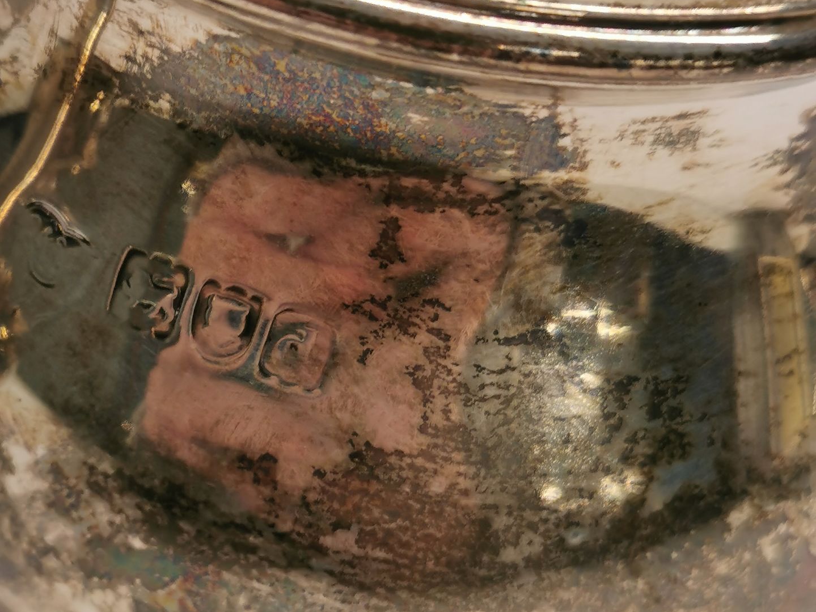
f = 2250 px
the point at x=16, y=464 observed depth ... 119 mm
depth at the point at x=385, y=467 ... 112 mm
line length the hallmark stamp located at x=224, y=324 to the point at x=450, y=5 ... 21 mm
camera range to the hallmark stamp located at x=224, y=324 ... 112 mm
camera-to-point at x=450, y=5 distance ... 101 mm
